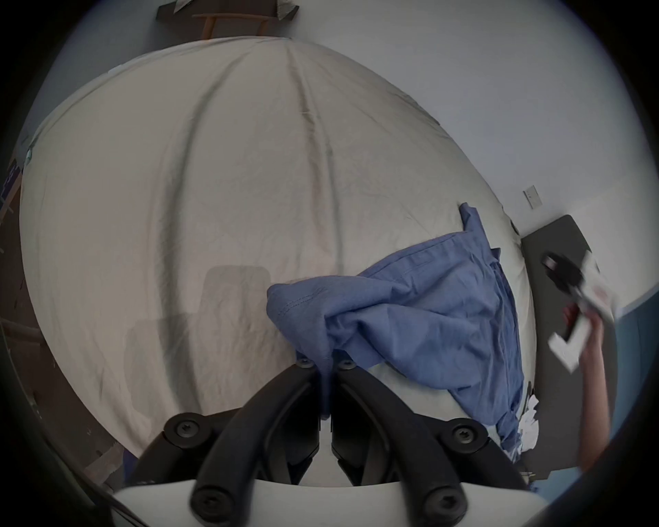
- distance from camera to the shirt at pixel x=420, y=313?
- 188 mm
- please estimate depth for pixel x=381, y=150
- 315 mm
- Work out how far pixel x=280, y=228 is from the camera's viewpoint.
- 170 mm
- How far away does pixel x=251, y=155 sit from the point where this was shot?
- 182 mm
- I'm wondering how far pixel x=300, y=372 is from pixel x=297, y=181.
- 183 mm
